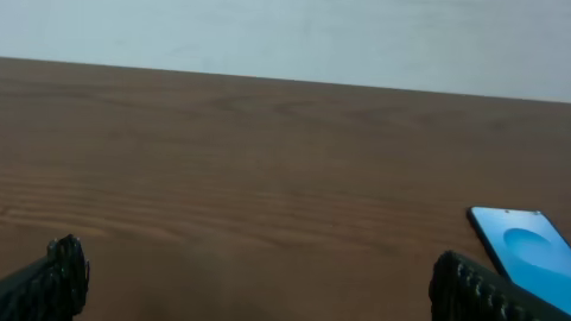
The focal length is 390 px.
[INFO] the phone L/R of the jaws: right
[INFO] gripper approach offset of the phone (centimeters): 17.7
